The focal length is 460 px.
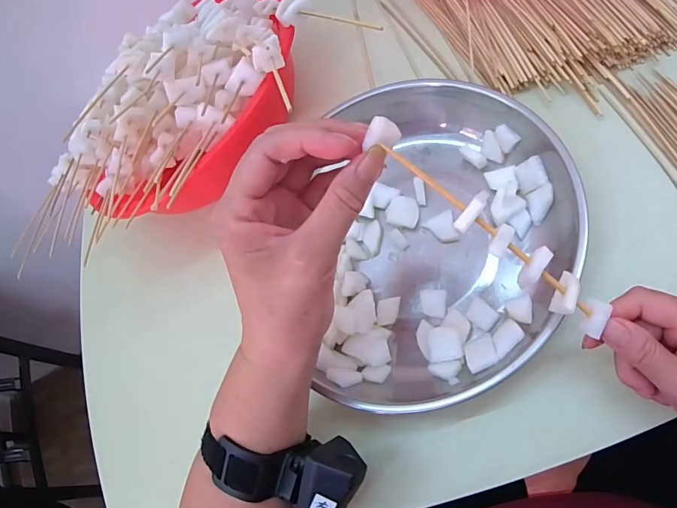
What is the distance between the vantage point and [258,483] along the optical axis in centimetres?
24.6

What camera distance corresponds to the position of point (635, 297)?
211 mm

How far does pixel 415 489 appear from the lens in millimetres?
286

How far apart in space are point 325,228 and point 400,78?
0.253 metres

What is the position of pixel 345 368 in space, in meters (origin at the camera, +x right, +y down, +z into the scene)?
(0.003, 0.077, 0.312)

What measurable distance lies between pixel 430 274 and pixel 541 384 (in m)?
0.113

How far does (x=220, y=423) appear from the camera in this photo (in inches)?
9.92

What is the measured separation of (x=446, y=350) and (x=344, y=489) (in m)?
0.116

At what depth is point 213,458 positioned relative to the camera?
9.88 inches

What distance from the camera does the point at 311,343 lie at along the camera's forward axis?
0.774 ft

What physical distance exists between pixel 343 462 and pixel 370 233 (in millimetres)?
175

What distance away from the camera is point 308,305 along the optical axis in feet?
0.724

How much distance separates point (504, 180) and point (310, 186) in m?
0.151

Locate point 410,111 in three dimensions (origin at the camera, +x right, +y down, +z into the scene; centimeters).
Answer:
(5.3, -11.5, 35.9)

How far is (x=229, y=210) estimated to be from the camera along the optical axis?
21.7 centimetres

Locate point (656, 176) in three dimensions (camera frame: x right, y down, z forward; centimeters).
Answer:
(23.6, -6.6, 28.7)

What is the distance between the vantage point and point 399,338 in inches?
13.24
